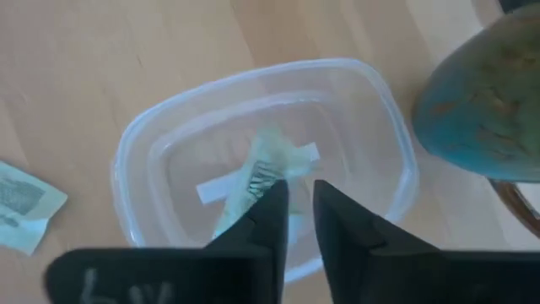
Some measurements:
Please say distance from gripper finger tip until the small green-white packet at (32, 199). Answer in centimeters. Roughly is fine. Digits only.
14

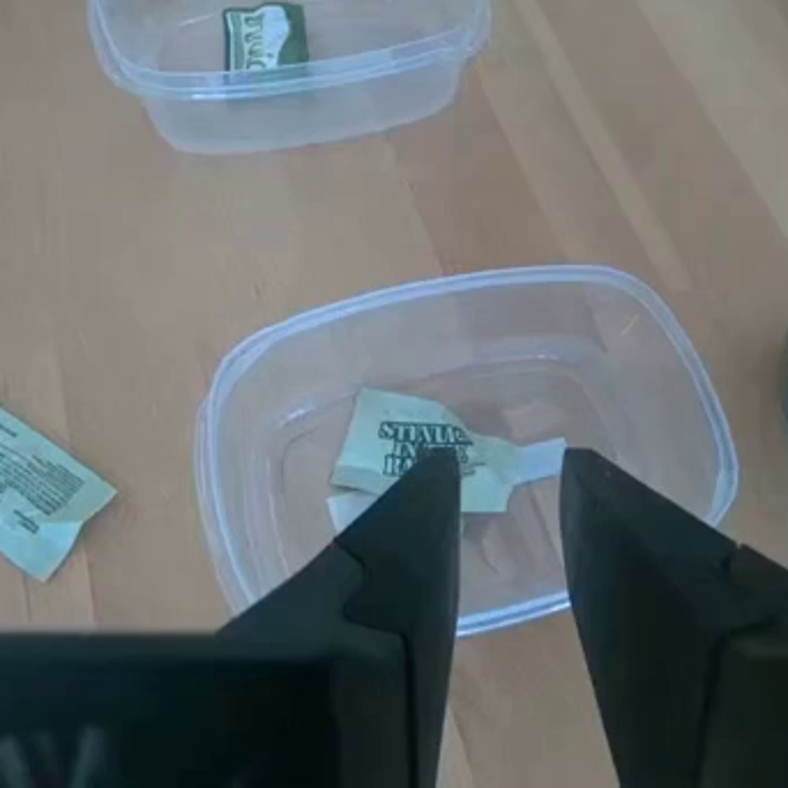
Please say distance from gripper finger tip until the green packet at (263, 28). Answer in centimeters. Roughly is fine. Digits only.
29

